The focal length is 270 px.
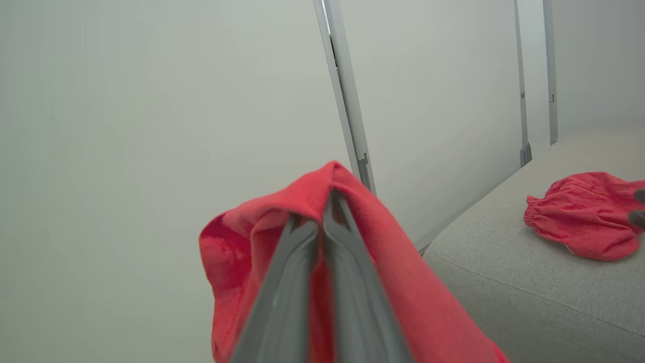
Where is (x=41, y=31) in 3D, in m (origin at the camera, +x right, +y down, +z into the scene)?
(-0.440, -0.235, 0.385)

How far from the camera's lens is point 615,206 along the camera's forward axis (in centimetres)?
38.4

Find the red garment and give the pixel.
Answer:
(240, 247)

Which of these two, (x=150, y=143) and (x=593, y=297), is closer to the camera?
(x=593, y=297)

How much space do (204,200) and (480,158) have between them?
1141 mm

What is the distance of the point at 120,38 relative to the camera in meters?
0.444

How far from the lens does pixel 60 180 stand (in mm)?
424

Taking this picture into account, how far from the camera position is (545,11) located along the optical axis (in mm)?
1128

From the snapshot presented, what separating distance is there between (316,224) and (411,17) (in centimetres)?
95.3

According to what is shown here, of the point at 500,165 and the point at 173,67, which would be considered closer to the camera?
the point at 173,67

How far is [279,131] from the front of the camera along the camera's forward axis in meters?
0.629

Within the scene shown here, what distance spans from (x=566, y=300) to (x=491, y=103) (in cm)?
103.8

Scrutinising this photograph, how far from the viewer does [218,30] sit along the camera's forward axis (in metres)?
0.529

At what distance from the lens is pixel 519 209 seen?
0.557 m

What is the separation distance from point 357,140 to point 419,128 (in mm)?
274

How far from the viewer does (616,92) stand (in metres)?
1.039

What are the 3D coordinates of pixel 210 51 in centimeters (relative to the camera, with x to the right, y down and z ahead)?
(-22.6, -26.2, 52.5)

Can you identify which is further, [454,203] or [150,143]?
[454,203]
